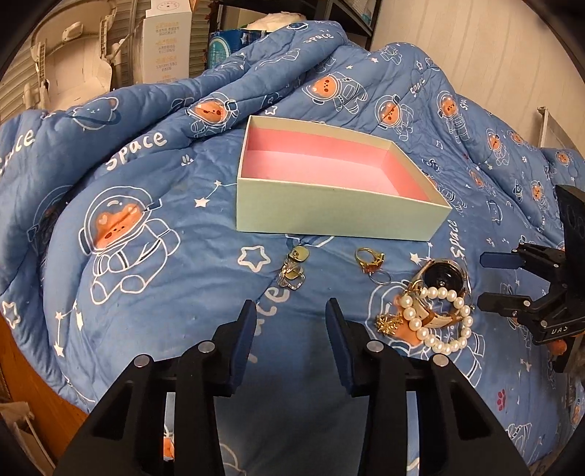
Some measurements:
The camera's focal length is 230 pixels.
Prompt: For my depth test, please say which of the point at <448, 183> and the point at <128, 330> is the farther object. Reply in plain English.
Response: I think the point at <448, 183>.

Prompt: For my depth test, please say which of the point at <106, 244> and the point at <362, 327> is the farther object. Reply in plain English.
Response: I think the point at <106, 244>.

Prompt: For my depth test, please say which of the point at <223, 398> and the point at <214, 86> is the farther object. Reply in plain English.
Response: I think the point at <214, 86>.

